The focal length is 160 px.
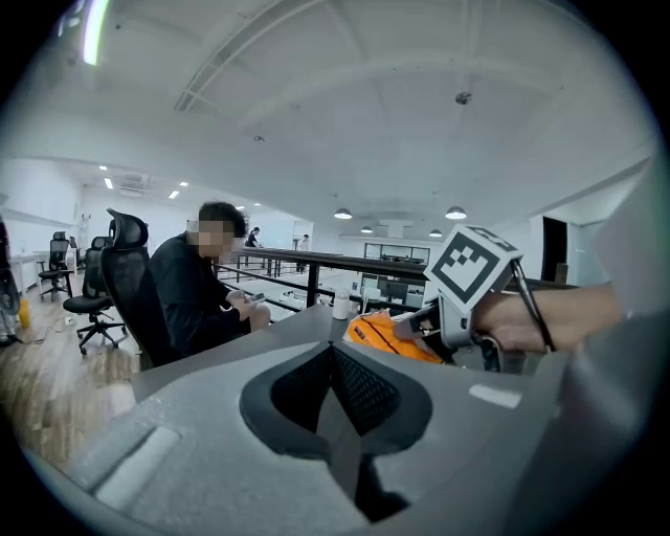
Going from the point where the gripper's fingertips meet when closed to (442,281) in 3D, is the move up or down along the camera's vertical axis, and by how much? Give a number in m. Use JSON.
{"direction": "up", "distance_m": 0.039}

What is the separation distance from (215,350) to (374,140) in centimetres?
381.3

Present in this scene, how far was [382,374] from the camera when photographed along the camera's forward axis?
0.221 ft

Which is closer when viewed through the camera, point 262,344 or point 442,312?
point 442,312

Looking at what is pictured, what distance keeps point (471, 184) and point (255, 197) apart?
5.546 m

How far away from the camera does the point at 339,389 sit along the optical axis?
9.1cm

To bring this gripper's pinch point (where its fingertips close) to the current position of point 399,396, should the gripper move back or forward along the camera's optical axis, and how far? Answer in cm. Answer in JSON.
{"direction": "back", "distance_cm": 5.7}

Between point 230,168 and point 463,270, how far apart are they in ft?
12.699

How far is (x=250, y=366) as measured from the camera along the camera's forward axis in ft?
0.237

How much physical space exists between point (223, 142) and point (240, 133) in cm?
35.4

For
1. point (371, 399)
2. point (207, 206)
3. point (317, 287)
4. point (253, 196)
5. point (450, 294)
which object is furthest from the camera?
point (253, 196)

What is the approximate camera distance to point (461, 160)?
97.69 inches

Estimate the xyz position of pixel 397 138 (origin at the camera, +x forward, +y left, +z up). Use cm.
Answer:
(250.6, -129.1, 253.4)

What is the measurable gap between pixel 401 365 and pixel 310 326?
0.553m

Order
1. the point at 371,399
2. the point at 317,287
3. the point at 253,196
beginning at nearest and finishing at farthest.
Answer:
the point at 371,399 → the point at 317,287 → the point at 253,196

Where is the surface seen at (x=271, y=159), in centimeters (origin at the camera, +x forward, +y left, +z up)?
(289.2, 128.7, 228.5)

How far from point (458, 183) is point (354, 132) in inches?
113.34

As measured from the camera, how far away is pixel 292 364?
0.077 metres

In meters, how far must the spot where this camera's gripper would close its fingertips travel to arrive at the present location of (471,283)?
0.120

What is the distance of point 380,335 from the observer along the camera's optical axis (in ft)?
0.796

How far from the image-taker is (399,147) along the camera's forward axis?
2.691 m

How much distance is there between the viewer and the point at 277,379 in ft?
0.210

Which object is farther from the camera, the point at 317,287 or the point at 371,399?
the point at 317,287

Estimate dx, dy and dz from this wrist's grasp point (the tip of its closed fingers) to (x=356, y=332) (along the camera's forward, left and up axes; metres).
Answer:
(0.159, -0.036, -0.064)

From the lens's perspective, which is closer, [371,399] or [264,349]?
[371,399]

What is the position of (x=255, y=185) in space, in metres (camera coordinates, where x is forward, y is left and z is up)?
(3.369, 1.831, 1.947)

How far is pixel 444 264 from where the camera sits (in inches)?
5.35
